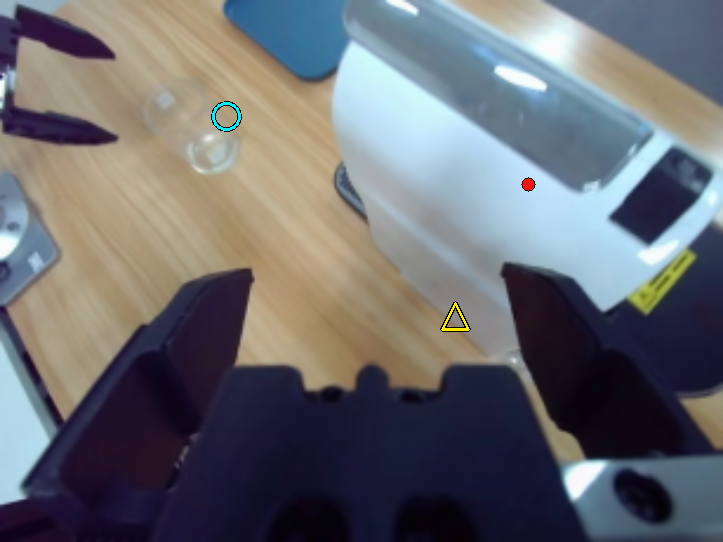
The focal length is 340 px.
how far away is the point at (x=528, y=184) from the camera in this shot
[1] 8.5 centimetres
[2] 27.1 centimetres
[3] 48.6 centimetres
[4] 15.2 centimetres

[4]

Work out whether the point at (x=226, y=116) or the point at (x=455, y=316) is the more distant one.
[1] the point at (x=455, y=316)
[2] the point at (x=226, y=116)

[2]

